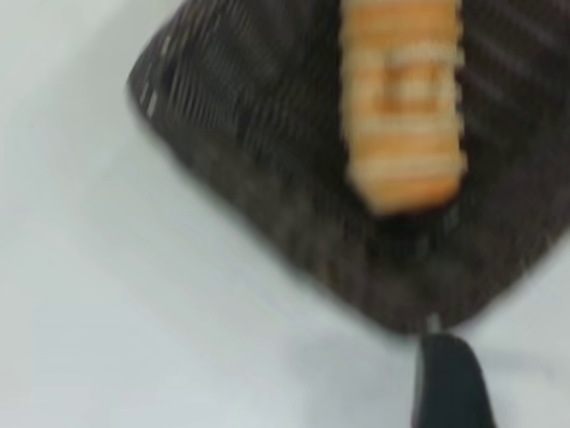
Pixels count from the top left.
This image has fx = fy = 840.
**Out of the spot at pixel x=250, y=3 and the spot at pixel x=291, y=307, which one is the farther away?**
The spot at pixel x=291, y=307

**From the viewpoint of this shot, is the spot at pixel x=89, y=406 under 72 centimeters away? Write 1 for yes and 0 for no.**
1

**Camera-wise, the spot at pixel x=509, y=365 or the spot at pixel x=226, y=170, which is closer?**
The spot at pixel x=226, y=170

**Depth to the bread near x=403, y=65, please. [centimetres]**
Roughly 40.4 centimeters

**Can you tell how far the spot at pixel x=569, y=288 is from the camera? [centimetres]**
Roughly 44.8 centimeters

